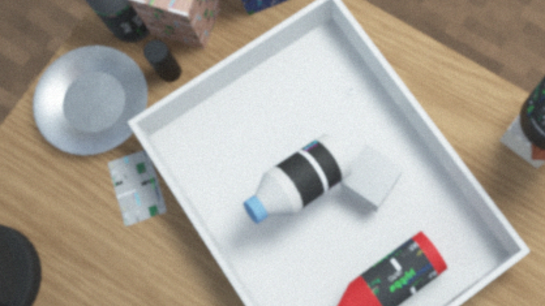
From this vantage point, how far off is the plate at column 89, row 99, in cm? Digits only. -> 104.4
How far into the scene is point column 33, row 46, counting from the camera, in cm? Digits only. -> 197.0
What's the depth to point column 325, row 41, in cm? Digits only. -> 103.1
